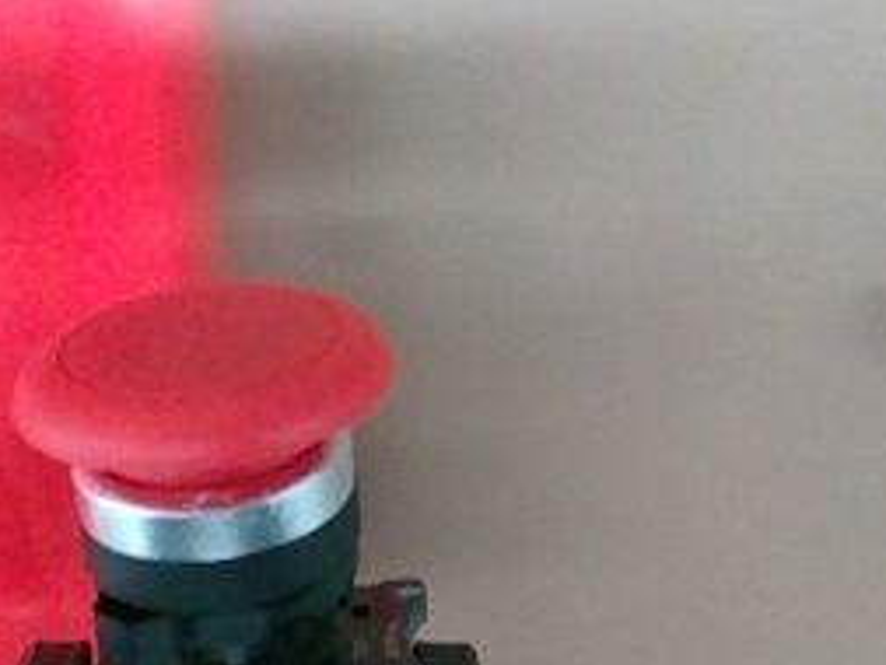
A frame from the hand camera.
Measured from the camera, the red button at pixel <194, 386> is 14.0cm away.
From the image, the width of the red button at pixel <194, 386> is estimated at 4.0cm.
